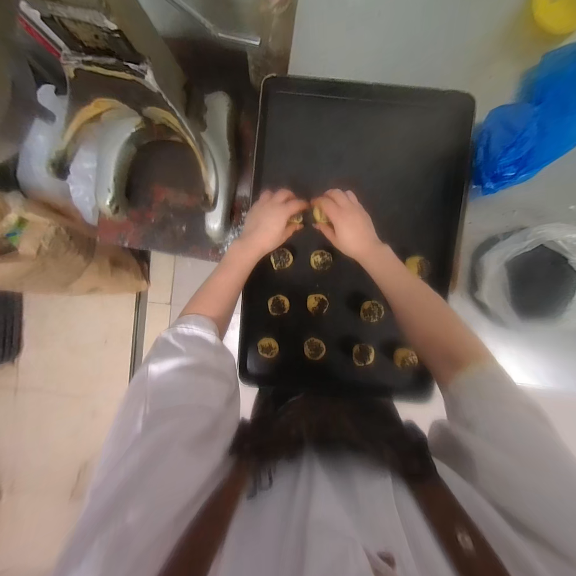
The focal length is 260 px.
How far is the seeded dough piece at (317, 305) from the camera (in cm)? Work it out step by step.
Edges: (306, 304), (328, 304)
Physical size ≈ 4.4 cm
Size in pixels = 328 − 306 = 22 px
Depth = focal length × physical size / size in pixels = 260 × 4.4 / 22 = 52.0 cm
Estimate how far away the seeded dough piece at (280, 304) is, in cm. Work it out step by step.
Edges: (267, 305), (289, 305)
Physical size ≈ 4.4 cm
Size in pixels = 289 − 267 = 22 px
Depth = focal length × physical size / size in pixels = 260 × 4.4 / 22 = 52.0 cm
